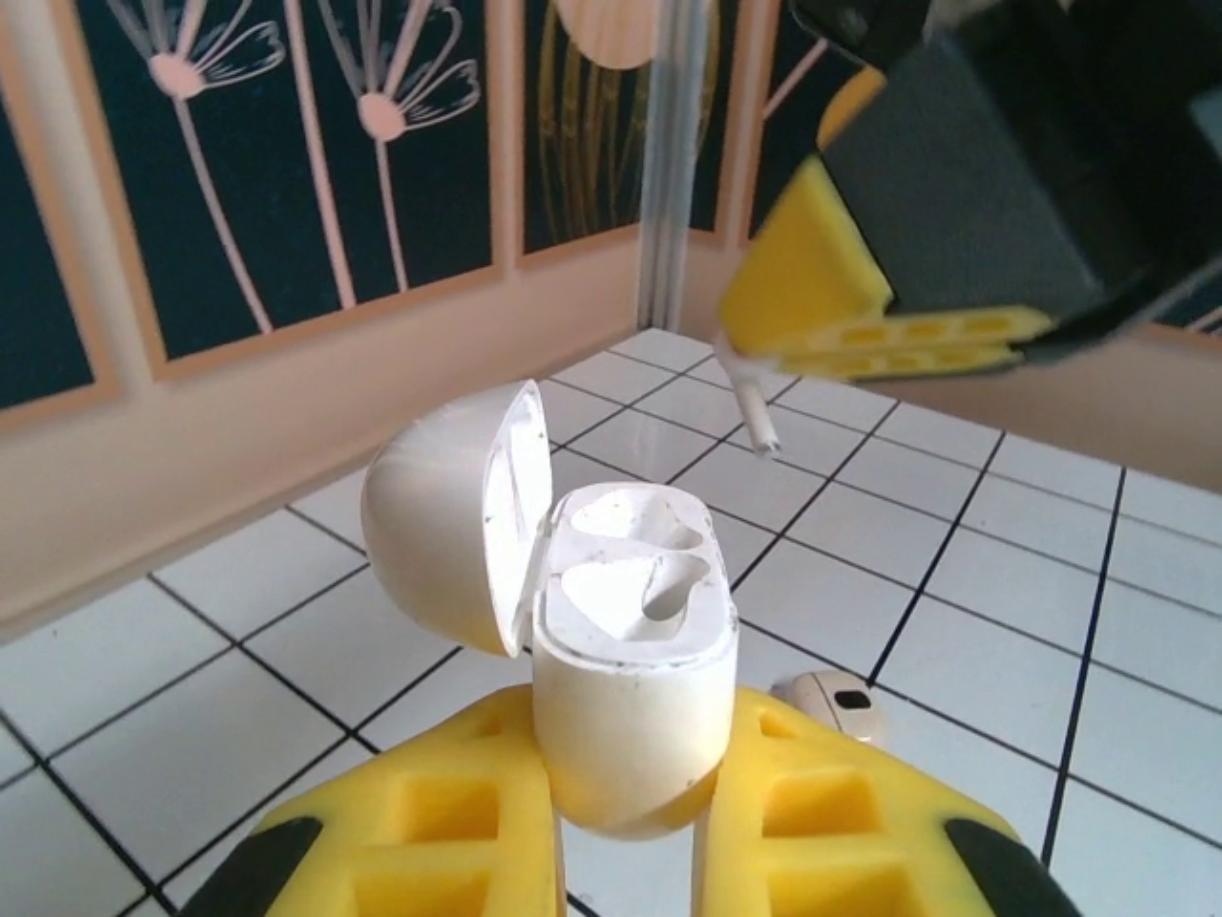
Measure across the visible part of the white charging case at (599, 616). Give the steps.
Actual size: about 4.5 cm
Edges: (437, 411), (717, 766)
Apparent size = sqrt((717 - 437)^2 + (766 - 411)^2) = 452 px
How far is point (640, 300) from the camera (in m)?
0.940
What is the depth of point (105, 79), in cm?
41.0
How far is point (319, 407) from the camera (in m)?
0.596
